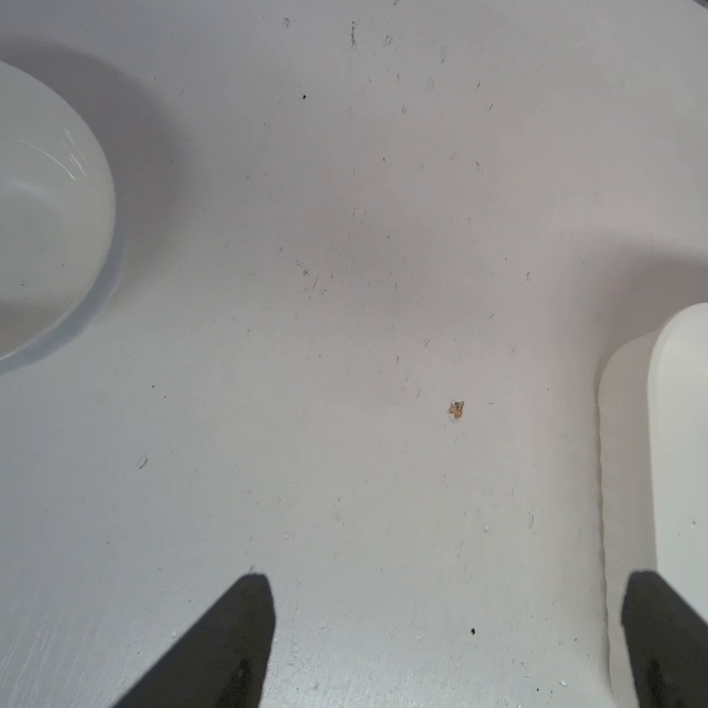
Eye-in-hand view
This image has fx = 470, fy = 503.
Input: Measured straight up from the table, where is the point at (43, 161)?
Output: 21 millimeters
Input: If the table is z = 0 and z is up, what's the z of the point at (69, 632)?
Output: 0 millimeters
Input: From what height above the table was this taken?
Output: 273 millimeters
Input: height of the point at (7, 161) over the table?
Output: 16 millimeters
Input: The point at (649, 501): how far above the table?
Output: 51 millimeters
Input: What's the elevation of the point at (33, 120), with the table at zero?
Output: 39 millimeters
